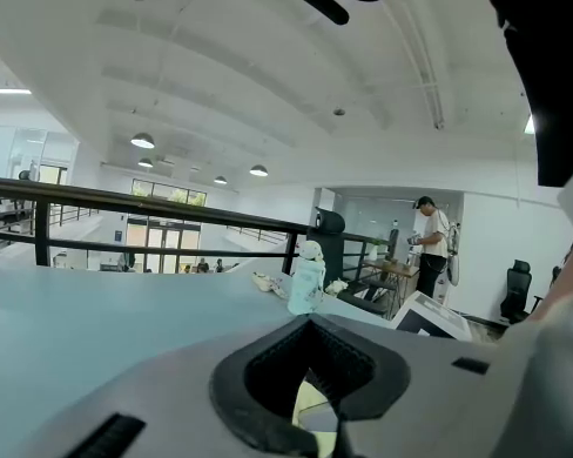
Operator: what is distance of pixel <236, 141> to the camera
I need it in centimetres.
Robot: 525.2 centimetres.
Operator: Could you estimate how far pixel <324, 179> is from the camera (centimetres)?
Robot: Roughly 484.1 centimetres.
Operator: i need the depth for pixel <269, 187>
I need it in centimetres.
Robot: Close to 612.7 centimetres.
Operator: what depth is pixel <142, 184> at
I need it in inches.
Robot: Estimated at 208.4 inches.
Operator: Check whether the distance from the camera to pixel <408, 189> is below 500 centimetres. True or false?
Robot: true
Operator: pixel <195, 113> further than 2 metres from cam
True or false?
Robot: true
